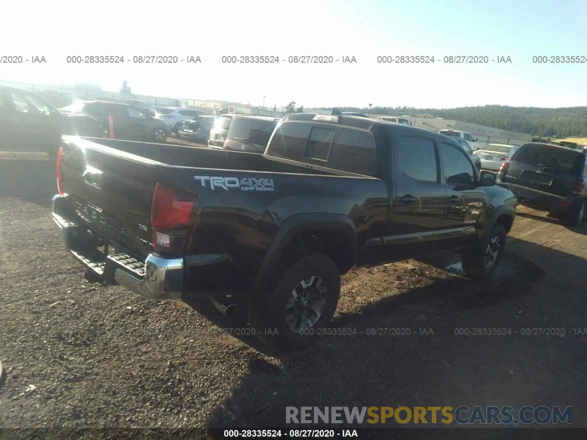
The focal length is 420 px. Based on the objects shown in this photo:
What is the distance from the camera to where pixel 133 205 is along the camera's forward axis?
2861 mm

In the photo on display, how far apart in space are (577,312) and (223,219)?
4.63 m

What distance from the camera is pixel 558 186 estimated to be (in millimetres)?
9555

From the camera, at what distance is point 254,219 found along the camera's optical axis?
293 cm

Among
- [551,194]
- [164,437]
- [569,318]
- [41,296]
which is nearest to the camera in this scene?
[164,437]

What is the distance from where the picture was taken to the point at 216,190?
2.72 meters

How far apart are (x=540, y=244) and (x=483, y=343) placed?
5.01 m

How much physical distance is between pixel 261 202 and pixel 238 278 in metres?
0.57

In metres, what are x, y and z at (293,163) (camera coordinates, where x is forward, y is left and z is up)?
(4.78, -0.01, 0.65)

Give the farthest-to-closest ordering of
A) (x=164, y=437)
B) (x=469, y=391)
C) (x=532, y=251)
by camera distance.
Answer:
(x=532, y=251) > (x=469, y=391) > (x=164, y=437)

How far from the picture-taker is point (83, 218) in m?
3.63

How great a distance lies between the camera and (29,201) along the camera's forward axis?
7188mm

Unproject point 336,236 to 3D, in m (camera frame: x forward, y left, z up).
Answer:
(3.64, -0.37, -0.14)

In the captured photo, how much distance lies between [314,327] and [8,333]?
2497 mm

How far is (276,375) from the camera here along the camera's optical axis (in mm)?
3242

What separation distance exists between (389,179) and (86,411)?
10.1 feet

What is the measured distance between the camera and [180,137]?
22.2 metres

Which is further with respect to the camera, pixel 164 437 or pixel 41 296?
pixel 41 296

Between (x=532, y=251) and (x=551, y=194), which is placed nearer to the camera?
(x=532, y=251)

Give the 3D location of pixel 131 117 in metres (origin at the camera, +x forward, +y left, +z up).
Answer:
(16.66, 6.49, 4.11)

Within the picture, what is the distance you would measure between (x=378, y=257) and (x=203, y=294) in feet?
6.58

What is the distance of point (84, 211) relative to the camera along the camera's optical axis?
11.8 ft

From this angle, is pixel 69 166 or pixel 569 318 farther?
pixel 569 318
